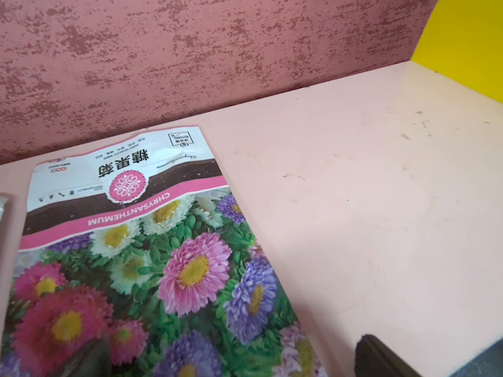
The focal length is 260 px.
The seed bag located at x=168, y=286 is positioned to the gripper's left.
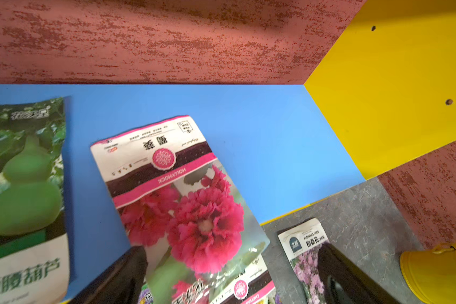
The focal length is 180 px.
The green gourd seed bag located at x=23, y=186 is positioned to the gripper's left.
